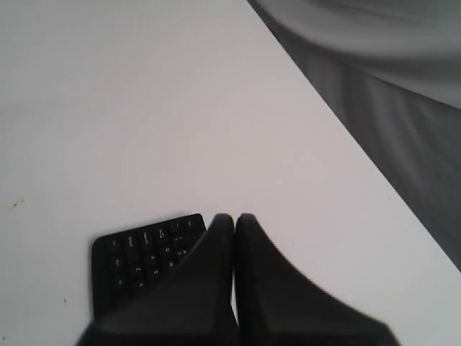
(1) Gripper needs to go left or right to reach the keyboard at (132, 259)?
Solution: left
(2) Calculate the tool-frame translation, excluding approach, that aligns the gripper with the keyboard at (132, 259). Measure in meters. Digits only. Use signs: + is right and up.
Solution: [-0.116, -0.189]
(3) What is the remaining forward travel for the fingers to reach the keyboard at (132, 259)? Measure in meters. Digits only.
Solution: 0.259
